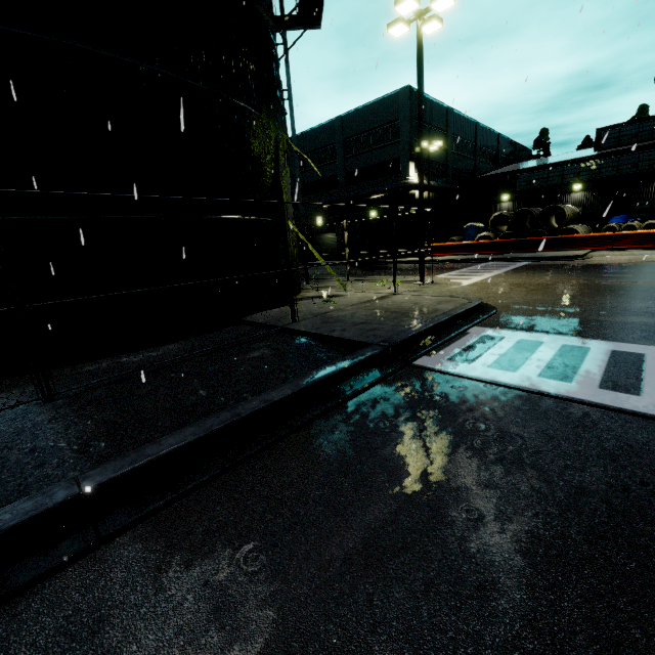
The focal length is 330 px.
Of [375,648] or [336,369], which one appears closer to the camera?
[375,648]

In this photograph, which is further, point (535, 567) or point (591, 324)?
point (591, 324)

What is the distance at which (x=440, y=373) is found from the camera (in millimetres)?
5348

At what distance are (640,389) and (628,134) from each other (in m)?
38.3

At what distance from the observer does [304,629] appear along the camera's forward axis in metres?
1.89

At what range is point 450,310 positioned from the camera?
8.23m

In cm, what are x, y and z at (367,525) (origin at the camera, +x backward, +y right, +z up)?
(-255, 31, -154)

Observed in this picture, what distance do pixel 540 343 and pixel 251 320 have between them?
681 centimetres

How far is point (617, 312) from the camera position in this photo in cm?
790

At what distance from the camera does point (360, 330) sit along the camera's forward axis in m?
7.20

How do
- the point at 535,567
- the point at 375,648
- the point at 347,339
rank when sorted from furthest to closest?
the point at 347,339, the point at 535,567, the point at 375,648

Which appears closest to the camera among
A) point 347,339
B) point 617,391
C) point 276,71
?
point 617,391

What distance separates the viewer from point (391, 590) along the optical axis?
6.77 ft

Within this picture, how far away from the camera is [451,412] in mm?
4059

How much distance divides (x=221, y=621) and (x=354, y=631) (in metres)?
0.80

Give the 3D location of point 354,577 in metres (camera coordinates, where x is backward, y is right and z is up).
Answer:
(-2.16, 0.18, -1.65)

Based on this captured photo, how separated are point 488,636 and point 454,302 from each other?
835cm

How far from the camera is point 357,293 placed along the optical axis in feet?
40.8

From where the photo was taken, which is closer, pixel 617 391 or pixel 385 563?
pixel 385 563

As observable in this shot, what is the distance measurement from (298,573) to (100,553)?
1557mm

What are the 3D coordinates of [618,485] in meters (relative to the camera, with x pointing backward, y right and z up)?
(-2.73, 2.43, -1.32)

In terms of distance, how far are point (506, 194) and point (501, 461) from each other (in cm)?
3833

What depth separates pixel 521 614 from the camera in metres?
1.88
